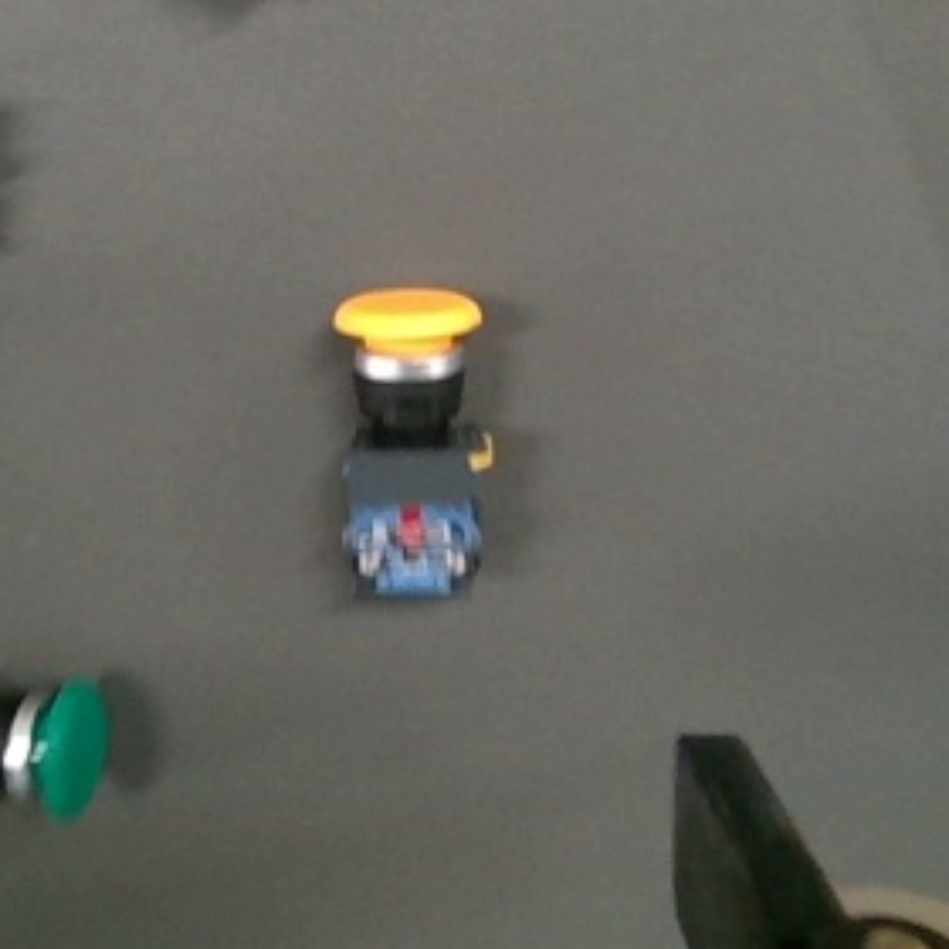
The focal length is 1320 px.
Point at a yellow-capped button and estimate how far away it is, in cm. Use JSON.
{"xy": [398, 316], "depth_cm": 33.9}
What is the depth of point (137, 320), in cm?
37.6
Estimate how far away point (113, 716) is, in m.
0.40
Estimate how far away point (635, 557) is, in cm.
37.6
